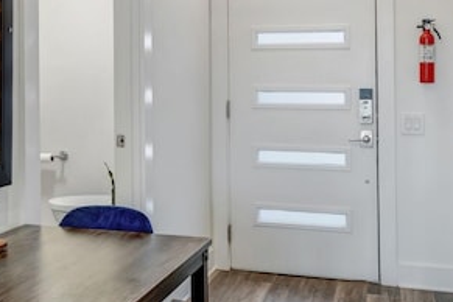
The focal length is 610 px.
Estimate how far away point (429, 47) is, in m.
3.58
